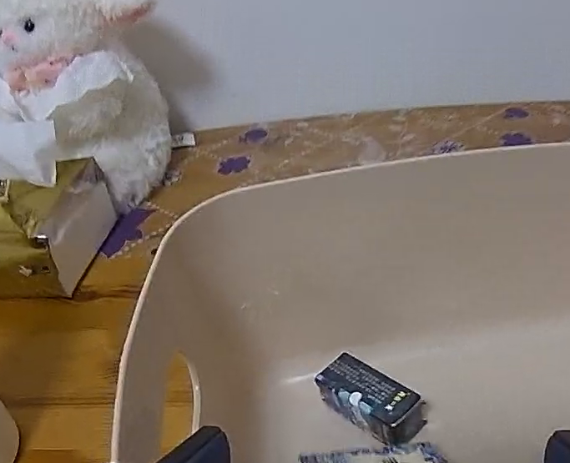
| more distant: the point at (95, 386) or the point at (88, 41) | point at (88, 41) |
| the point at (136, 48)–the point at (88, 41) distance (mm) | 107 |
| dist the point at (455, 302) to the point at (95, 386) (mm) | 221 |
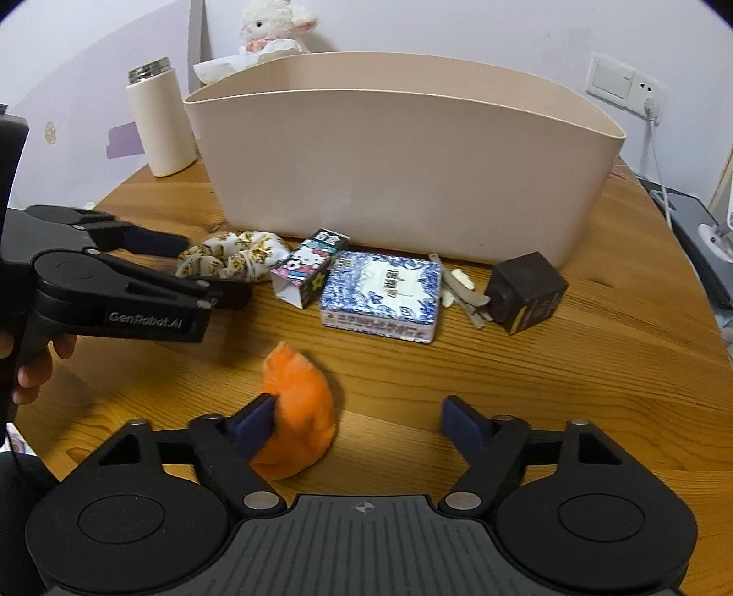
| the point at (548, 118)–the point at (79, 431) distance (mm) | 319 |
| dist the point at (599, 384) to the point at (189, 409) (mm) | 240 |
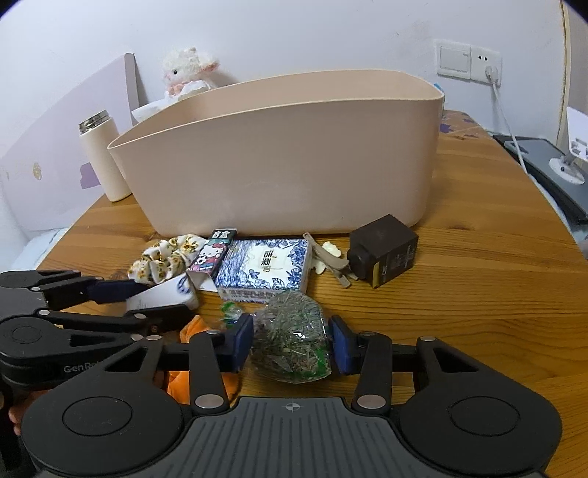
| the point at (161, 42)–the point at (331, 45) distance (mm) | 456 |
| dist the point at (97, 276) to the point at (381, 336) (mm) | 302 |
